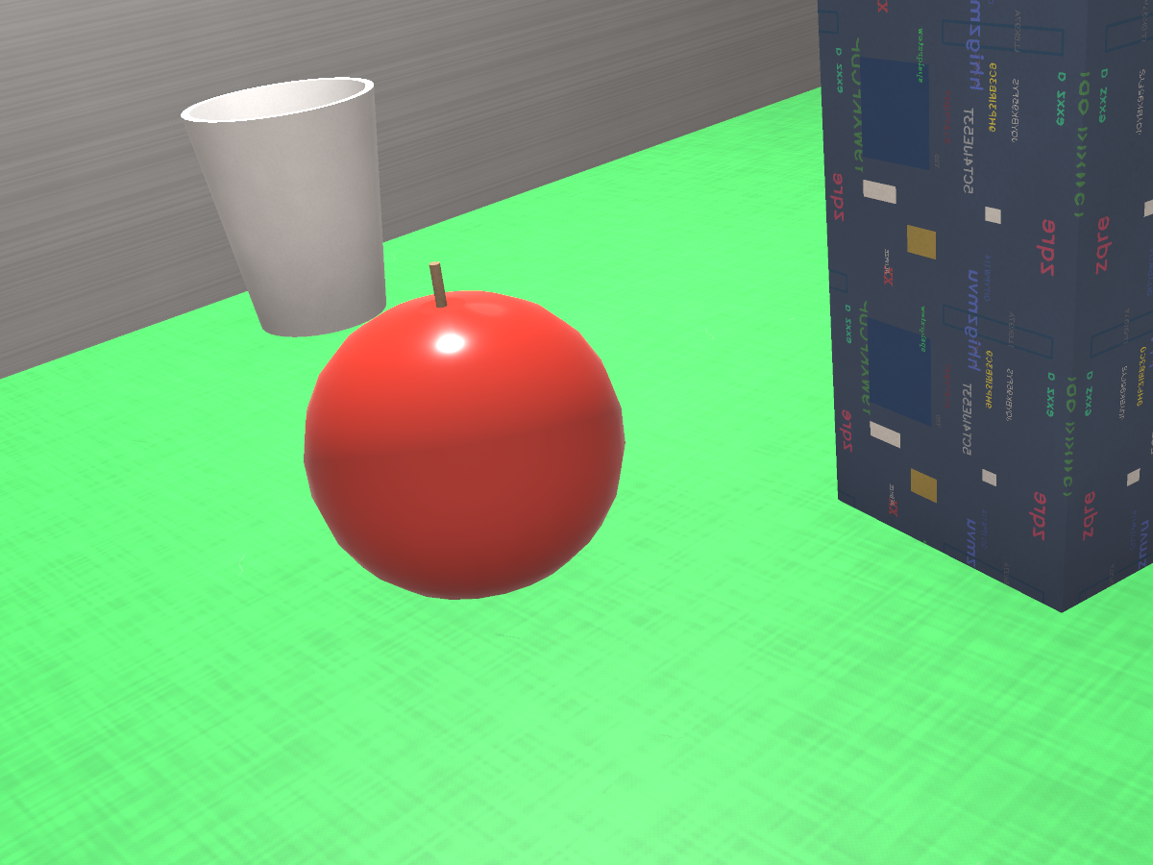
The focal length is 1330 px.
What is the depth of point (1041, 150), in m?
0.25
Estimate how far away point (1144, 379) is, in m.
0.27
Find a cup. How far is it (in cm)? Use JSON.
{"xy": [298, 199], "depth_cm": 47.5}
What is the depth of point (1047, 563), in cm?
28.4
